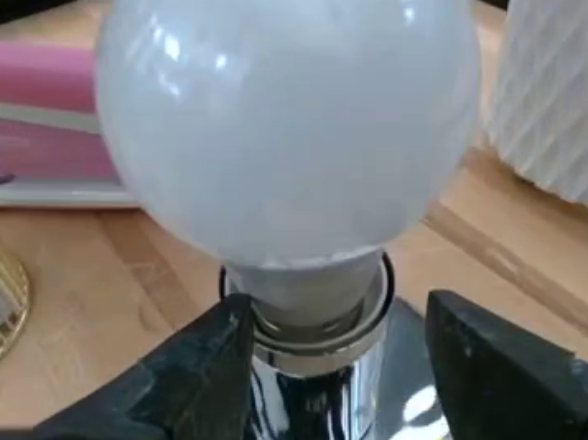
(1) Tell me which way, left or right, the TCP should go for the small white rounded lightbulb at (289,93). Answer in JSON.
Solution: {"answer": "left"}
